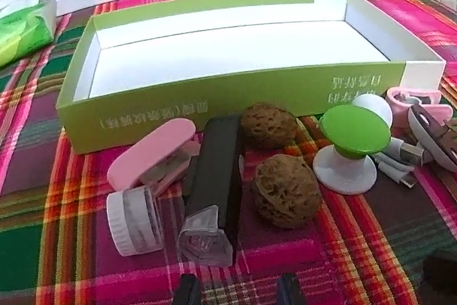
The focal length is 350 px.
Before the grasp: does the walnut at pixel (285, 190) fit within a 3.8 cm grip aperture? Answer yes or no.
Yes.
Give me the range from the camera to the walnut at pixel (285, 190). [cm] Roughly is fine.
14
